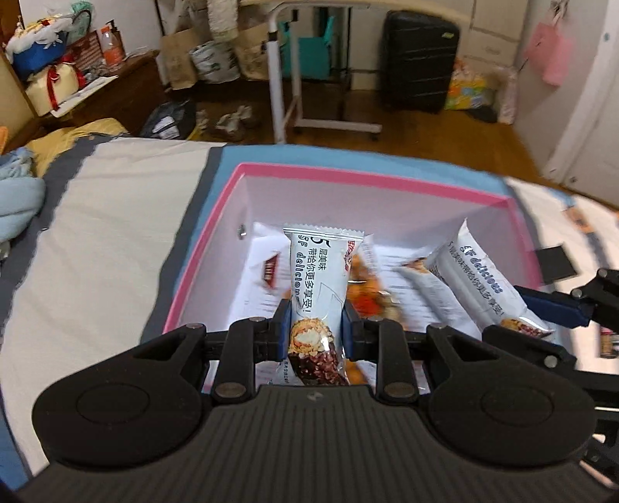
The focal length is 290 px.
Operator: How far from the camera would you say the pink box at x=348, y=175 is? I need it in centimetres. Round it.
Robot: 26 cm
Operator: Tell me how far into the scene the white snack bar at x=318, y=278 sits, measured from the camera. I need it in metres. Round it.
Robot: 0.14 m
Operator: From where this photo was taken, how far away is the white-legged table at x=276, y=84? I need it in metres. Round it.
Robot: 0.74 m
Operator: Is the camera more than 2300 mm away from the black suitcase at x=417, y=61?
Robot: no
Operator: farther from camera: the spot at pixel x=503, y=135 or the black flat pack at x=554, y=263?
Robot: the spot at pixel x=503, y=135
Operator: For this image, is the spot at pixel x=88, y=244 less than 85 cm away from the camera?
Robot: yes
